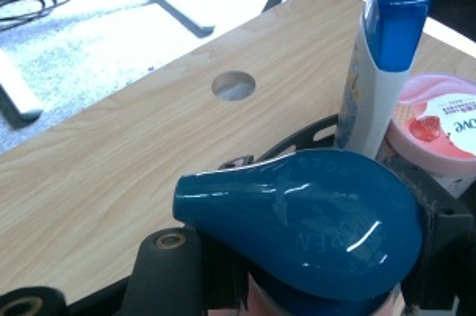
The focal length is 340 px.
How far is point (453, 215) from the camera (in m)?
0.075
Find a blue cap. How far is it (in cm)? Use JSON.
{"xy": [398, 3], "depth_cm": 18.5}
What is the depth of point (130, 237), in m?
0.282
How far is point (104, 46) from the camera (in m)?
1.394
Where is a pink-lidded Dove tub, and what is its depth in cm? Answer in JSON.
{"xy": [448, 132], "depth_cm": 25.7}
